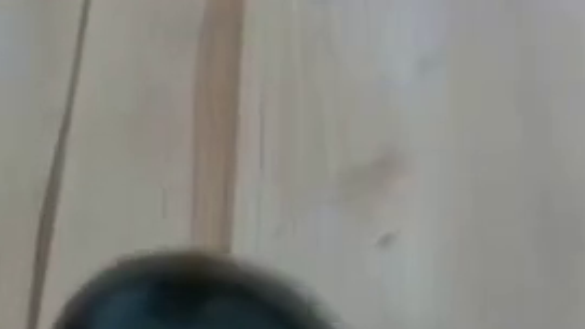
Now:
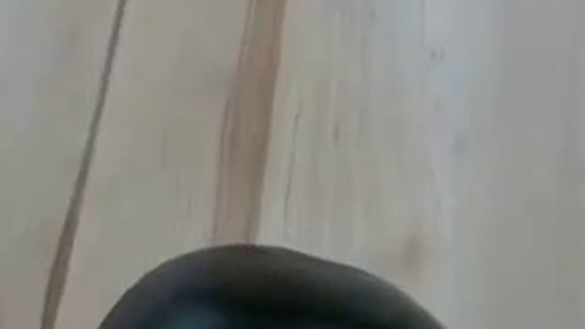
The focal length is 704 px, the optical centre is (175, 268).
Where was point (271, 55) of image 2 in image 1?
[236, 4]
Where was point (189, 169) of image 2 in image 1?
[165, 115]
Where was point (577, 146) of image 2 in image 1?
[534, 58]
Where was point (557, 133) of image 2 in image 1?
[514, 48]
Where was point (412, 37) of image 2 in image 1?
out of view
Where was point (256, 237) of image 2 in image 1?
[234, 169]
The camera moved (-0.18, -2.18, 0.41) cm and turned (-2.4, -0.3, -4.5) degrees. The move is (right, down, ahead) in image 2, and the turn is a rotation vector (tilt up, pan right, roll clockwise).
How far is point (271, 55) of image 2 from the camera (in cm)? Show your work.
Same point in image 1: (236, 4)
Lens distortion: small
With the camera's turn undone = (236, 4) rotated by (2.4, 0.3, 4.5) degrees = (263, -24)
Disparity in y = -24 - 55 = -79 px
Pixels from centre = -24 - 268 = -292 px
Depth = (focal length * move down - pixels from centre * move ahead) / disparity = (704 * (-2.18) - (-292) * 0.41) / (-79) = (-1534.72 - (-119.72)) / (-79) = -1415 / (-79) = 17.9 cm
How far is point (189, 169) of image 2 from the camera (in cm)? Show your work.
Same point in image 1: (165, 115)
Lens distortion: small
With the camera's turn undone = (165, 115) rotated by (2.4, 0.3, 4.5) degrees = (182, 84)
Disparity in y = 84 - 169 = -85 px
Pixels from centre = 84 - 268 = -184 px
Depth = (focal length * move down - pixels from centre * move ahead) / disparity = (704 * (-2.18) - (-184) * 0.41) / (-85) = (-1534.72 - (-75.44)) / (-85) = -1459.28 / (-85) = 17.2 cm
